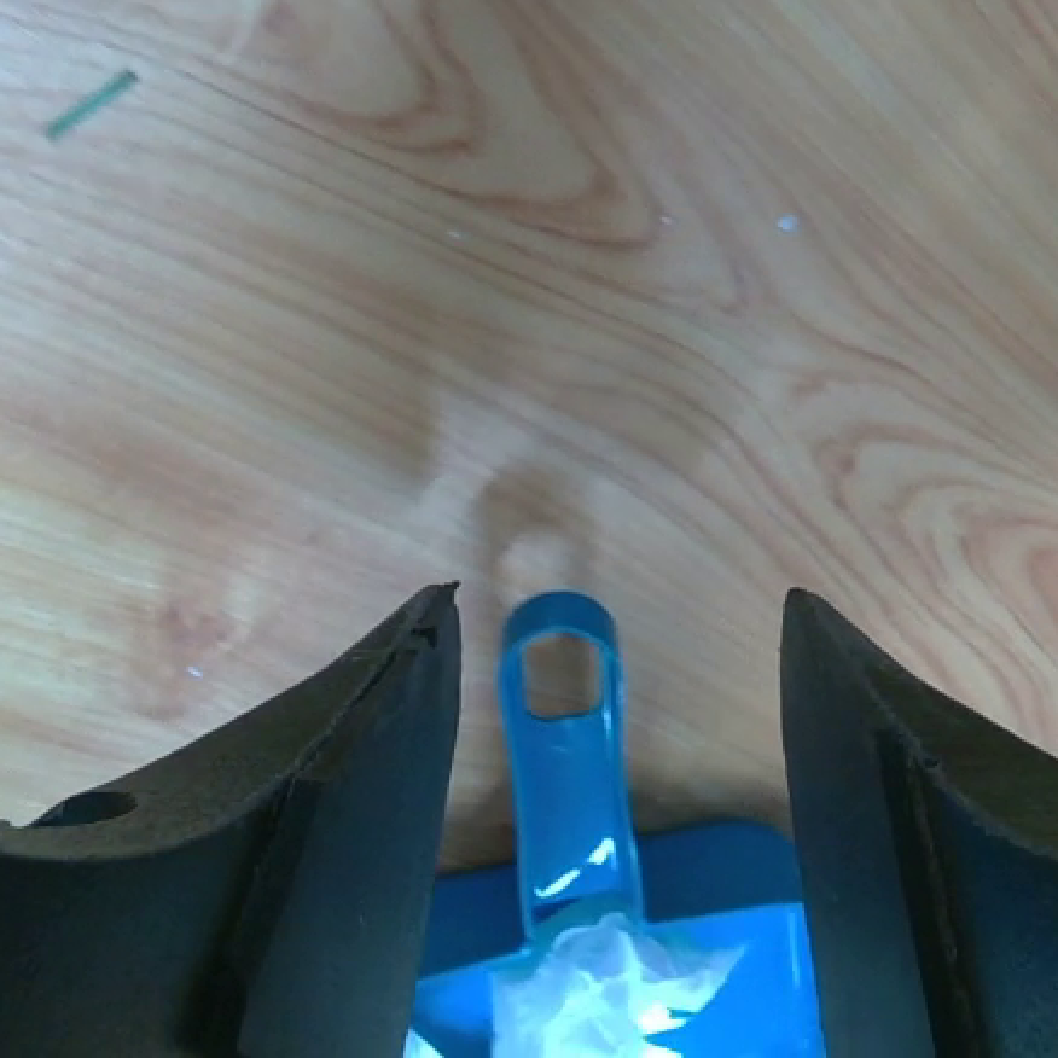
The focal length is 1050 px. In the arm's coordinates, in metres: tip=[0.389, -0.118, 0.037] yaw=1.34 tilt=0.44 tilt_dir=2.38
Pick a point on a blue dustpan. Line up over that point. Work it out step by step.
Blue dustpan: at (711, 894)
Where the gripper would land: (578, 512)
Error right in the image ≈ 0.023 m
Error up in the image ≈ -0.079 m
Image right, in the arm's axes = (cos(yaw), sin(yaw)) = (cos(1.34), sin(1.34)) = (0.229, 0.973)
Image up, in the arm's axes = (-sin(yaw), cos(yaw)) = (-0.973, 0.229)
Move = error right × image right + error up × image up = 0.023 × (0.229, 0.973) + (-0.079) × (-0.973, 0.229) = (0.082, 0.004) m
Goal = tip + move = (0.389, -0.118) + (0.082, 0.004) = (0.471, -0.114) m
Distance to move = √(0.082² + 0.004²) = 0.082 m
Already lined up (within 0.02 m)? 0.082 ≥ 0.02, so no
